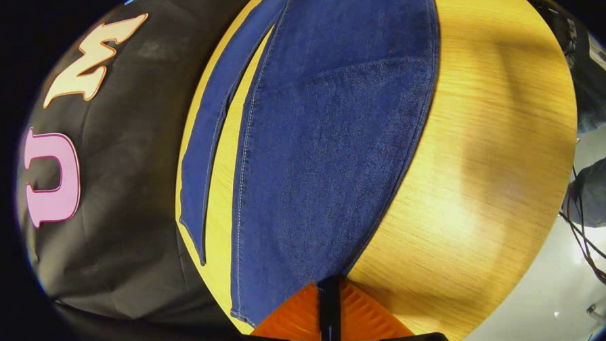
Question: Could you estimate how far the spot at (303, 95) is from the camera (cm)?
Answer: 16.5 centimeters

Question: camera distance: the spot at (338, 255) less than the spot at (311, 308)? True or false?
Answer: false

Question: Estimate the camera's range to the spot at (285, 125). In cm, please.
Answer: 17.8 centimeters

Question: Estimate depth: the spot at (464, 174). In cm, please.
Answer: 7.7 centimeters

